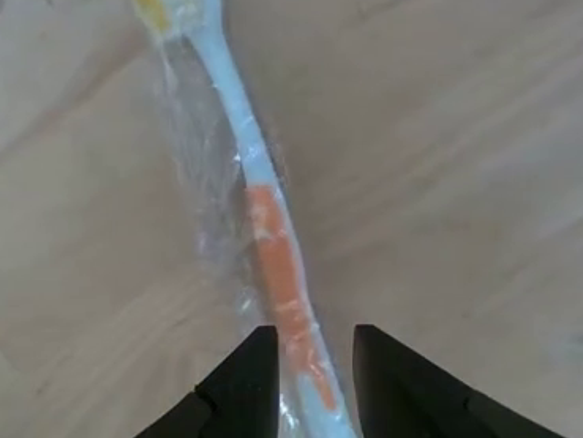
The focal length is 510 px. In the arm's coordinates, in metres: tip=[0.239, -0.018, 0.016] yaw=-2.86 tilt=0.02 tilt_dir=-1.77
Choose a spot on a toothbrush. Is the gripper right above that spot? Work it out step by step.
Toothbrush: at (191, 3)
Going straight down, the gripper lands at: (303, 299)
Error right in the picture ≈ -0.025 m
Error up in the picture ≈ 0.069 m
Picture right, in the arm's axes = (cos(yaw), sin(yaw)) = (cos(-2.86), sin(-2.86)) = (-0.961, -0.278)
Picture up, in the arm's axes = (-sin(yaw), cos(yaw)) = (0.278, -0.961)
Move = error right × picture right + error up × picture up = -0.025 × (-0.961, -0.278) + 0.069 × (0.278, -0.961) = (0.043, -0.059) m
Goal = tip + move = (0.239, -0.018) + (0.043, -0.059) = (0.282, -0.077) m
Distance to move = √(0.043² + (-0.059)²) = 0.073 m
Lined up (within 0.02 m)? 0.073 ≥ 0.02, so no
